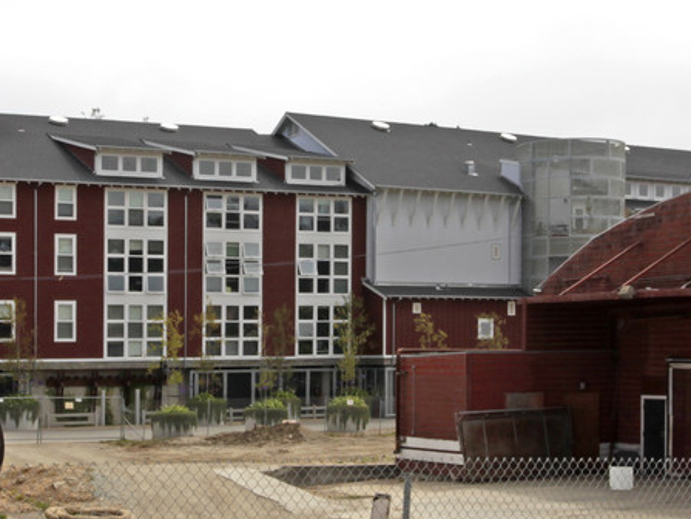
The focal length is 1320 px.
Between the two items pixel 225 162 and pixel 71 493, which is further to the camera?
pixel 225 162

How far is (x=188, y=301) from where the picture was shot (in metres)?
56.1

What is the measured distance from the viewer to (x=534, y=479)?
102 feet

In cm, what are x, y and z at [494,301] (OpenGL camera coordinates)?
(696, -198, -6184)

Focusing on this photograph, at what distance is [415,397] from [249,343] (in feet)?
82.0

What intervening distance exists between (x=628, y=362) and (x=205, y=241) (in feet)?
89.6

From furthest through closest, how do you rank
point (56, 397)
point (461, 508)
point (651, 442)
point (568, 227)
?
point (568, 227) → point (56, 397) → point (651, 442) → point (461, 508)

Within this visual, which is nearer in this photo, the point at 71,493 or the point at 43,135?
the point at 71,493

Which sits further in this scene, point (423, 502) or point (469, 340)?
point (469, 340)

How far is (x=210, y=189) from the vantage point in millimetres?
56956

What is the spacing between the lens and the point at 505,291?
2471 inches

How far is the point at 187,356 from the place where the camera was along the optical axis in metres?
56.1

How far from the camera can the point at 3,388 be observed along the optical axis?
53.0 m

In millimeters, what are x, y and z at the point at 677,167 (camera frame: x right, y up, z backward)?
(19159, 5295, -76090)

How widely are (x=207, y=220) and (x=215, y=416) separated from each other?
392 inches

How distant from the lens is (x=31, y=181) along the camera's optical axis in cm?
5280

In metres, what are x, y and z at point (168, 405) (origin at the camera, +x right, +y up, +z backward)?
(-7.18, -5.92, -53.82)

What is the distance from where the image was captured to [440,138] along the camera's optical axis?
69.3 meters

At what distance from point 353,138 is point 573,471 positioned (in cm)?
3571

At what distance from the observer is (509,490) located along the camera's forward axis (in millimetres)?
28873

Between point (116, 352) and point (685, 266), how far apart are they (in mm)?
29435

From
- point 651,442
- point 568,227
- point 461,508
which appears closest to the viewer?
point 461,508

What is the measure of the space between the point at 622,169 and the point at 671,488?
37051mm
